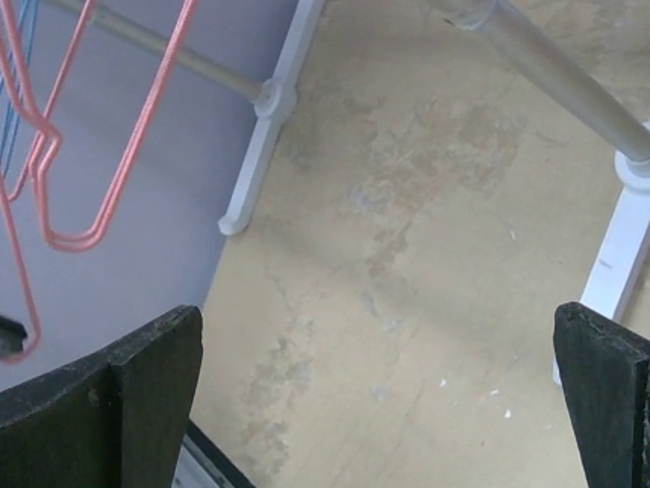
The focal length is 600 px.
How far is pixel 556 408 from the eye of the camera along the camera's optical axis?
467 mm

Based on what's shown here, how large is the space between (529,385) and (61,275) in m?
0.58

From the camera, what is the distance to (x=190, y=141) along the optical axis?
0.82 metres

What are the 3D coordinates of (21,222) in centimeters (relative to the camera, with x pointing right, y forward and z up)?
(-35.2, 72.7, 2.5)

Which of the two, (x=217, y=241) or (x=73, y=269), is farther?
(x=217, y=241)

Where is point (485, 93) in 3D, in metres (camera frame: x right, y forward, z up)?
(0.159, 0.578, 0.149)

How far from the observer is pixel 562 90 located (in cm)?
33.2

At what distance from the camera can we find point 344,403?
634 mm

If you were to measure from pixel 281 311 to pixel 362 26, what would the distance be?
0.36 meters

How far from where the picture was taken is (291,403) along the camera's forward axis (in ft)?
2.27

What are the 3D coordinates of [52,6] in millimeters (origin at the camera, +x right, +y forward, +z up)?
(-273, 624, 238)

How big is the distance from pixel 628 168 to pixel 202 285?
62.8 cm

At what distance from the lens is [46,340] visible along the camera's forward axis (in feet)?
2.57

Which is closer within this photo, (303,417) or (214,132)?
(303,417)

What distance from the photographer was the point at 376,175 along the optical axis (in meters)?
0.66

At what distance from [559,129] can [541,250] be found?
11.0 centimetres

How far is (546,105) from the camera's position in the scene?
52.7 cm

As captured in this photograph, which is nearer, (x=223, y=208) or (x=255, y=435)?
(x=255, y=435)

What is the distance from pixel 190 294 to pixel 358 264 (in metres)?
0.33

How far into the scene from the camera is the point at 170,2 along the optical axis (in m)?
0.75

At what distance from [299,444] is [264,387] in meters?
0.09

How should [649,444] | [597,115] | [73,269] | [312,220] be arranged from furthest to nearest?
[73,269], [312,220], [597,115], [649,444]

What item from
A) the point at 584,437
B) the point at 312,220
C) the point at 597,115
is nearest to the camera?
the point at 584,437
